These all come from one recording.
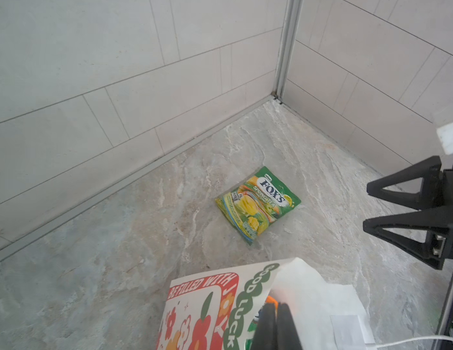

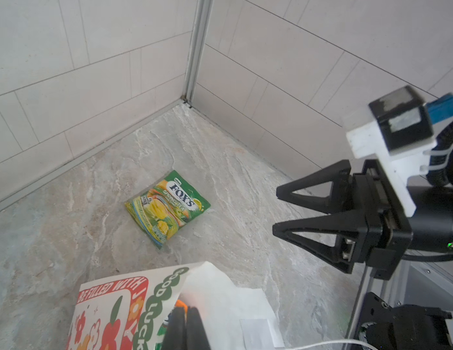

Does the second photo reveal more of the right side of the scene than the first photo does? Yes.
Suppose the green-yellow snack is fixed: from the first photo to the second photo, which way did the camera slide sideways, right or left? Right.
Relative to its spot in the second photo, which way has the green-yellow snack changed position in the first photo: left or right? Right.
